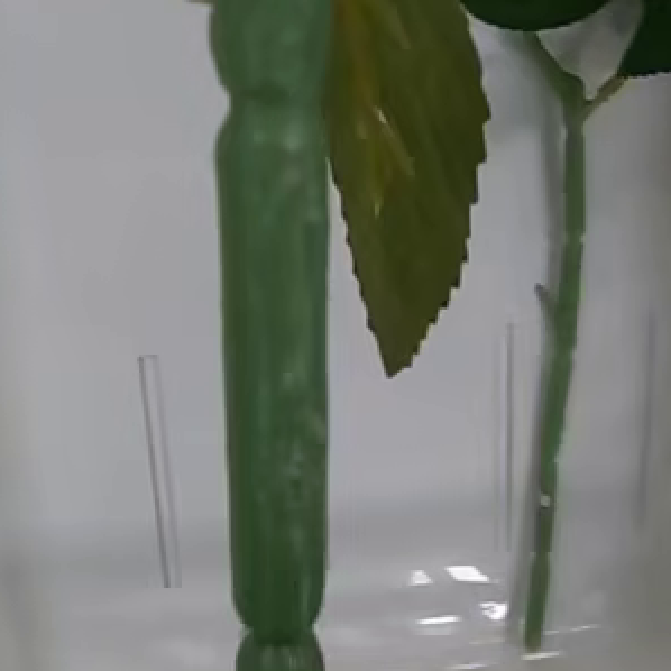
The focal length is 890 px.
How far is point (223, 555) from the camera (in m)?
0.28
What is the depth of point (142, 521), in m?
0.27
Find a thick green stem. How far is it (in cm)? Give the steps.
Location: (564, 301)
Edges: (546, 616), (571, 74)
Apparent size = sqrt((571 - 546)^2 + (616 - 74)^2) = 543 px
True size: about 16.7 cm
Distance = focal length * true size / apparent size = 890 * 16.7 / 543 = 27.4 cm
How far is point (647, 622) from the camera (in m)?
0.30
